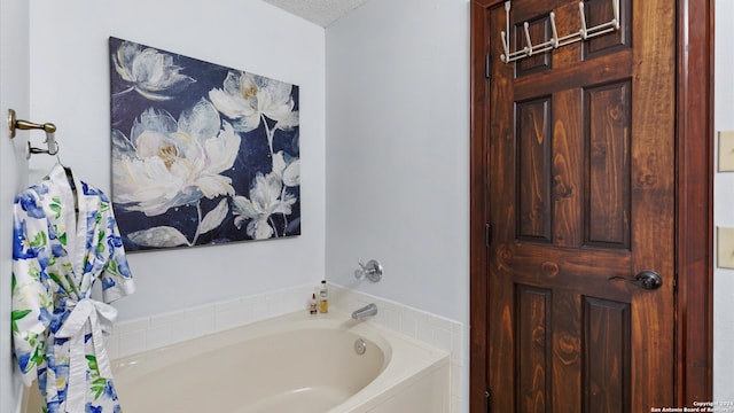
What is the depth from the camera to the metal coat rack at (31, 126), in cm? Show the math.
Edges: (8, 128), (56, 128)
Actual span across the line of sight ≈ 11.1 cm
Apparent span = 56 - 8 = 48 px
Focal length ≈ 360 px
Depth = focal length * actual span / apparent span = 360 * 11.1 / 48 = 83.2 cm
